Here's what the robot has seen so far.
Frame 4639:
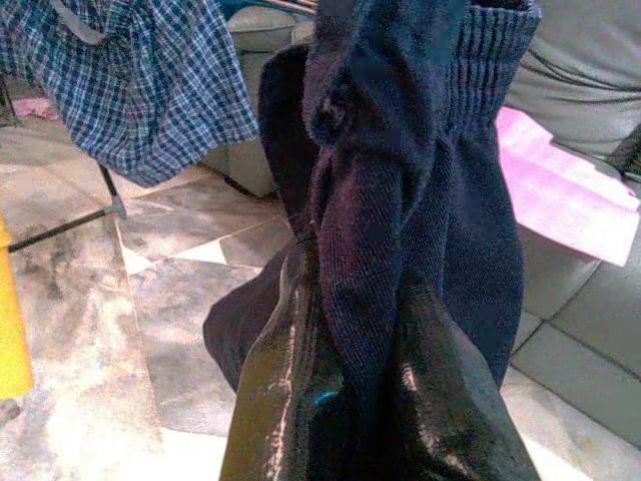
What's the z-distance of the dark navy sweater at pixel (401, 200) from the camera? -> 6.7 cm.
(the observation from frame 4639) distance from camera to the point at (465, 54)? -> 10.4 cm.
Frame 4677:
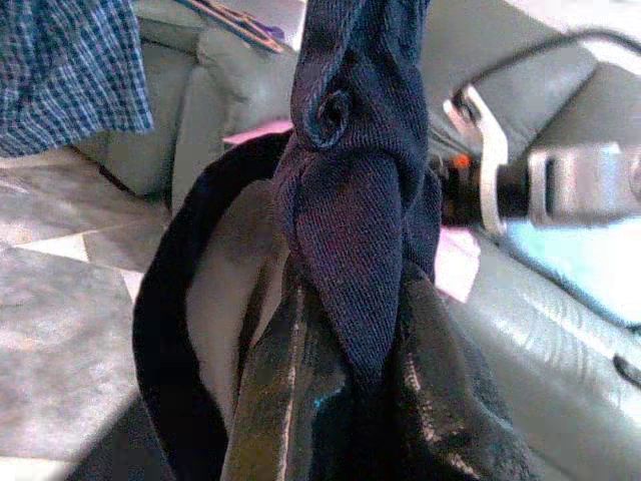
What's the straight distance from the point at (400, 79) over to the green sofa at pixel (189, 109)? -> 99.8 cm.
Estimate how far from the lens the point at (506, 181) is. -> 31.3 cm.
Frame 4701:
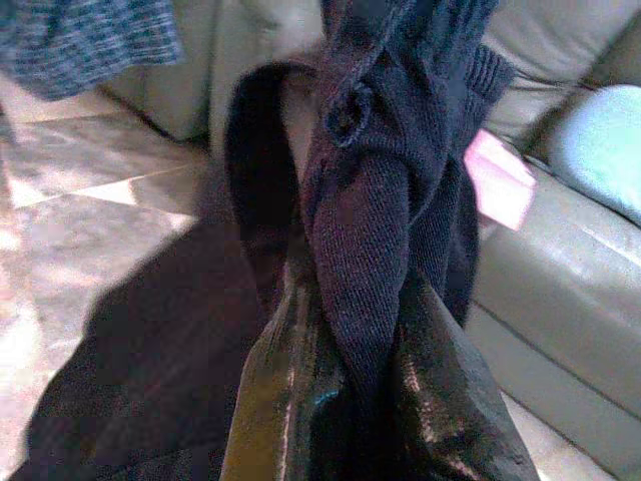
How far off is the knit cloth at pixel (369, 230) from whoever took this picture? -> 6.5 cm.
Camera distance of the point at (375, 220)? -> 6.5 cm.
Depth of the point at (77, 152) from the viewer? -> 105.1 cm.
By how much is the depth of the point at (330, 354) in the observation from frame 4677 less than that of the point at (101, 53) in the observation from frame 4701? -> 51.5 cm.
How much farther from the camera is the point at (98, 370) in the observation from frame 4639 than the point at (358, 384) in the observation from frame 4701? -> 75.3 cm.
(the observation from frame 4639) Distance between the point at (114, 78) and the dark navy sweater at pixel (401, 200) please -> 69.5 cm.
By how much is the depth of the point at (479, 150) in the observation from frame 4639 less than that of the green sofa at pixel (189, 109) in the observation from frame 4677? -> 84.5 cm.
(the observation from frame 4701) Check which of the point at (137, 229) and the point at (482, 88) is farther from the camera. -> The point at (137, 229).
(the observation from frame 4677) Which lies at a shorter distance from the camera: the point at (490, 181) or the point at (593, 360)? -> The point at (490, 181).
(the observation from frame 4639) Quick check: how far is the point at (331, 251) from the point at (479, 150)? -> 7.8 cm.
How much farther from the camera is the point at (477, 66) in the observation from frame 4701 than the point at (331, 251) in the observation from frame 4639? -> 3.8 cm.
